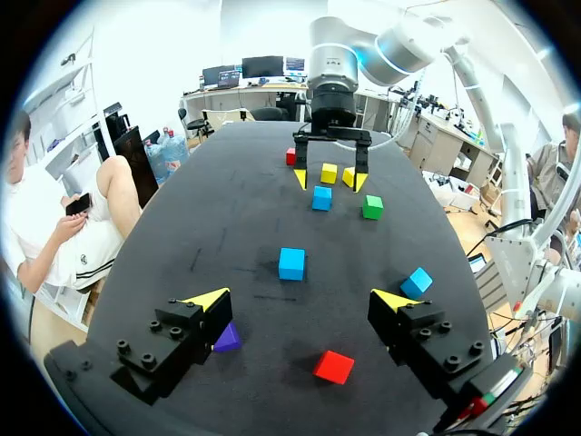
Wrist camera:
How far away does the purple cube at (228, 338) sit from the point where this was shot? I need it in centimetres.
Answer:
roughly 16.0 cm
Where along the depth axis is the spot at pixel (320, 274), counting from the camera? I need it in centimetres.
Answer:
roughly 25.2 cm
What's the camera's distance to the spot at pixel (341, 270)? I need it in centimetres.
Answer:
roughly 25.8 cm
